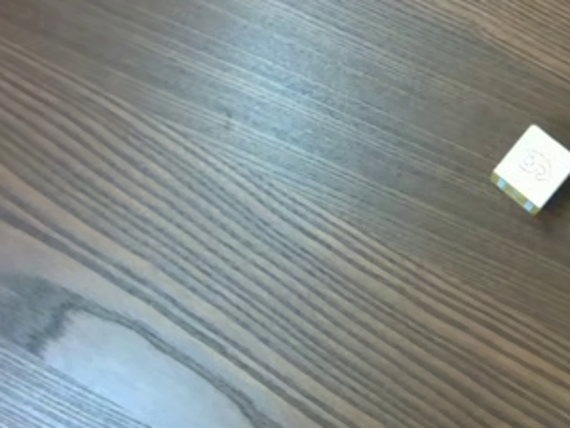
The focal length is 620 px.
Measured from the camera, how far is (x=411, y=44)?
13.15 inches

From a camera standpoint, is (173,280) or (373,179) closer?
(373,179)

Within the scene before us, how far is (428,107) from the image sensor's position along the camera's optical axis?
0.328m

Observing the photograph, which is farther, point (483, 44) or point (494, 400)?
point (483, 44)

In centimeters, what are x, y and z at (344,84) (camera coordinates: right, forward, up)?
(3.4, 34.2, 7.0)

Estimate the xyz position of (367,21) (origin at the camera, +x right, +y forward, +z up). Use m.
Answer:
(0.046, 0.342, 0.104)

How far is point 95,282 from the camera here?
1.211 ft

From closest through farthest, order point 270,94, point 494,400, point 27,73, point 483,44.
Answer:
point 494,400 < point 483,44 < point 270,94 < point 27,73

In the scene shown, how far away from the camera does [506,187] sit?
0.288 m

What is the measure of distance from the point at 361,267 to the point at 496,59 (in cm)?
13.2

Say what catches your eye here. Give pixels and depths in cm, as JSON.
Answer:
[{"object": "plain cream cube", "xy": [534, 168], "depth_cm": 28.1}]

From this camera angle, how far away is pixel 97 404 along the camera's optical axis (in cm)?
36.2

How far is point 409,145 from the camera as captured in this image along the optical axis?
329mm

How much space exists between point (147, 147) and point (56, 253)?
0.079m

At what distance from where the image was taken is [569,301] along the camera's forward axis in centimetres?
29.7

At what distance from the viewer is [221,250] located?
0.351 m

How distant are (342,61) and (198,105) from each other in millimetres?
84
